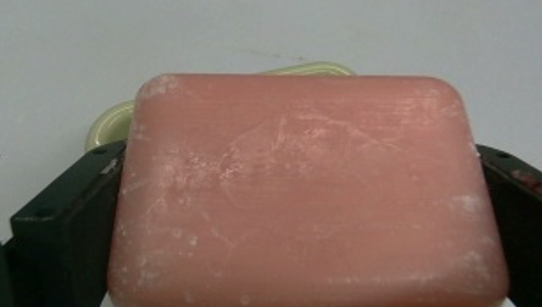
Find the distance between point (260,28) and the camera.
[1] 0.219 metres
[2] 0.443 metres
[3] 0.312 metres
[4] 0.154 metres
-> 1
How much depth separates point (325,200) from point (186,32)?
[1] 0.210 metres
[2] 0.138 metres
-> 2
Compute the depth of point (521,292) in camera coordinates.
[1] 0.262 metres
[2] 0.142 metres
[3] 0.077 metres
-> 3
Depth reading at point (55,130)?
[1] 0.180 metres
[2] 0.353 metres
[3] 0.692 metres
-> 1
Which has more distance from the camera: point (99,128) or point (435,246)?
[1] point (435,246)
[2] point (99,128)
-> 2
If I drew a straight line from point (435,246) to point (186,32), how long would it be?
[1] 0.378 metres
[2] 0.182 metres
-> 2
